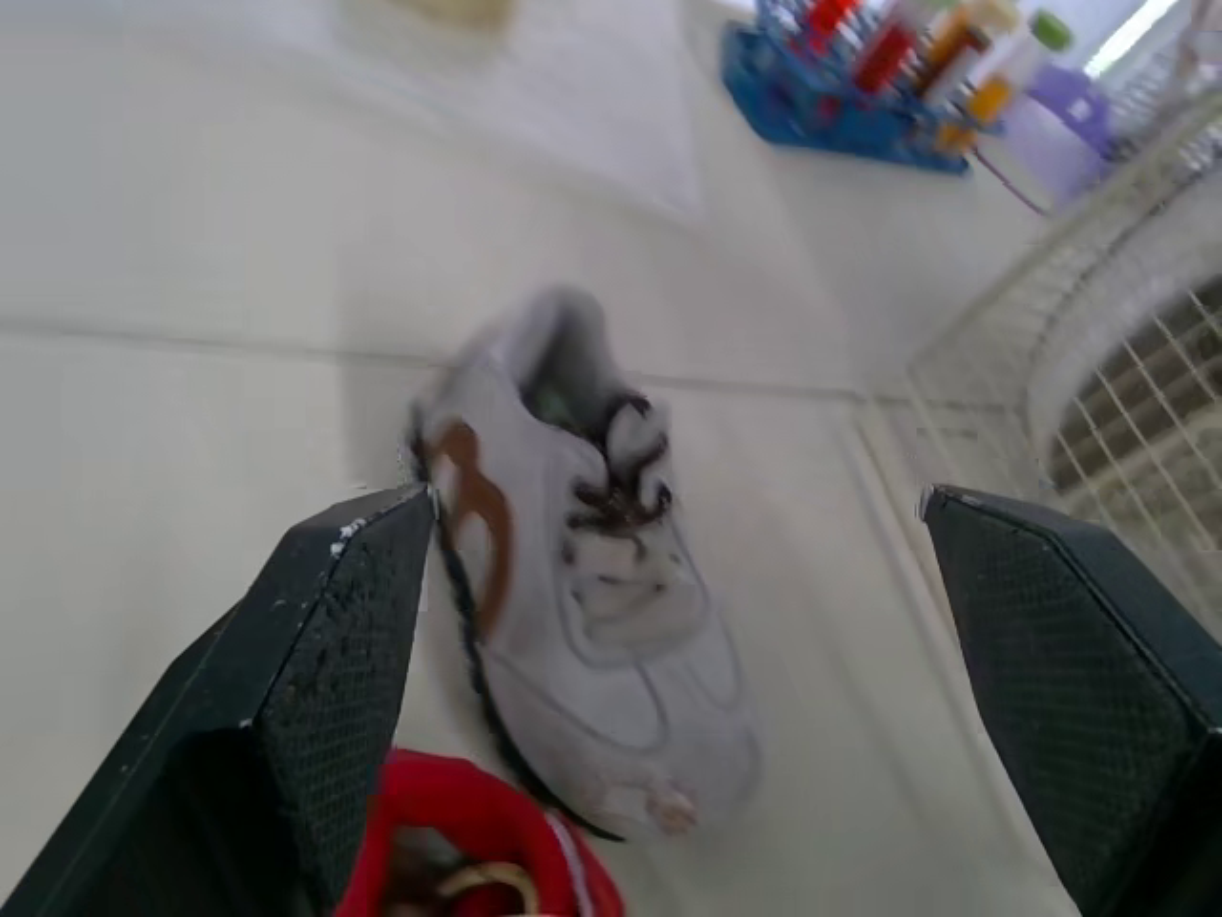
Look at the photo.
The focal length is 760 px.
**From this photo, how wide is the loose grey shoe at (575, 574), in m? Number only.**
0.070

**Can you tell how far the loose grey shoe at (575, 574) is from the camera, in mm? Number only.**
202

